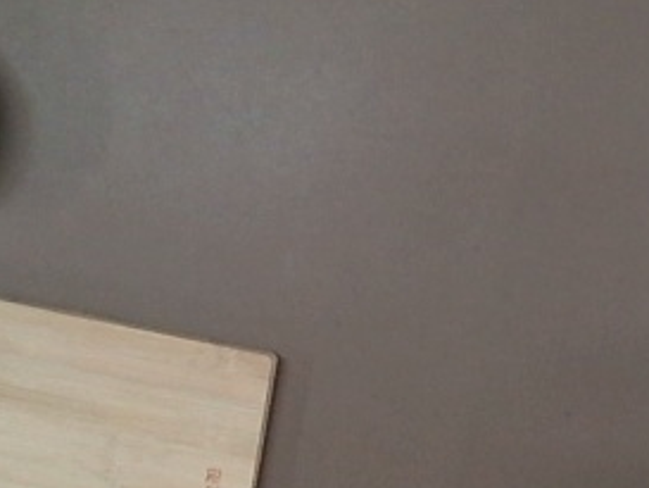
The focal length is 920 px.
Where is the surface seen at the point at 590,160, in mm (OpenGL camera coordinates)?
(176, 55, -598)

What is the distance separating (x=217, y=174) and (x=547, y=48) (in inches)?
9.29

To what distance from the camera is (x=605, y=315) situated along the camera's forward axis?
1.962 ft

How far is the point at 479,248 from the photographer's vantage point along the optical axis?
2.010ft

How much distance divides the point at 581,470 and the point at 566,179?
197 mm

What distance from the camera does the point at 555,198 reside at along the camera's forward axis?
60.3 cm

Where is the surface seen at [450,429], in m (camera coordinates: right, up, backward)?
(0.086, -0.126, -0.618)

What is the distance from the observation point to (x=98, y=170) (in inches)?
25.89

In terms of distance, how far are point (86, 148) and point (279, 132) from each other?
133 mm

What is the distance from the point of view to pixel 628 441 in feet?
1.96

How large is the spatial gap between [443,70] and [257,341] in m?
0.22

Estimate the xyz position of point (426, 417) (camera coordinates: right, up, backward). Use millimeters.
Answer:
(70, -118, -620)

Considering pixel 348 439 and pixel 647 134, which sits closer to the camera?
pixel 647 134

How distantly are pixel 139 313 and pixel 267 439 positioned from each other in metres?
0.12

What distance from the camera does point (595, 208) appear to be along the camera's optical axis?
23.55 inches

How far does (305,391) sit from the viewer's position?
635mm

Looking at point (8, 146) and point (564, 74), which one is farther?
point (8, 146)

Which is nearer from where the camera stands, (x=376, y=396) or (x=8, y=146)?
(x=376, y=396)

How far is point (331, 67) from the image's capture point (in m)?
0.63

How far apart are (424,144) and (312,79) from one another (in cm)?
8.6

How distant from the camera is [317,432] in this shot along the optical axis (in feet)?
2.08
